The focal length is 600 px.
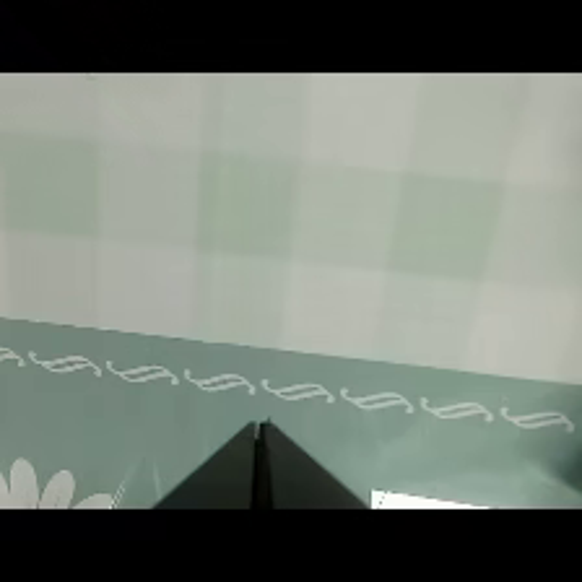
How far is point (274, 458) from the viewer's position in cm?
16.2

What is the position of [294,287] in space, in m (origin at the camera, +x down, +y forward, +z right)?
(-0.017, 0.275, 0.020)

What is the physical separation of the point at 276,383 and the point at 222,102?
0.132 meters

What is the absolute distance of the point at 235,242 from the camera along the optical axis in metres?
0.269

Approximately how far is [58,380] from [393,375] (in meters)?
0.167

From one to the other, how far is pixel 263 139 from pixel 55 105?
0.089m

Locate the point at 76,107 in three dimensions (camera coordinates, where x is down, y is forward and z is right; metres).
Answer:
(-0.091, 0.251, -0.074)

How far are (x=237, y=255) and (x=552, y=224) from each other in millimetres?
137

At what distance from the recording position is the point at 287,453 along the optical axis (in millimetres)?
166

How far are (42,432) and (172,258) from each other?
12.0 centimetres

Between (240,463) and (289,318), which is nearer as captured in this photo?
(240,463)

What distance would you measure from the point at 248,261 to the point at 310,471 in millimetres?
138

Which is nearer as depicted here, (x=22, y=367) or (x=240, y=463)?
(x=240, y=463)

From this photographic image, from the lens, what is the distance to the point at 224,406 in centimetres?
30.1

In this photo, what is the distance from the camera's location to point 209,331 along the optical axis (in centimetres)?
28.6

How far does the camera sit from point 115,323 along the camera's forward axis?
28.8 centimetres

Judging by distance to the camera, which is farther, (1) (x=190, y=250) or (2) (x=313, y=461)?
(1) (x=190, y=250)

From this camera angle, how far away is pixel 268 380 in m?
0.294

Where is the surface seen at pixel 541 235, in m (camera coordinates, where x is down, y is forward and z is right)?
(-0.038, 0.259, 0.126)

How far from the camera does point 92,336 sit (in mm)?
292

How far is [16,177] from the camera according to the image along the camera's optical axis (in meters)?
0.264
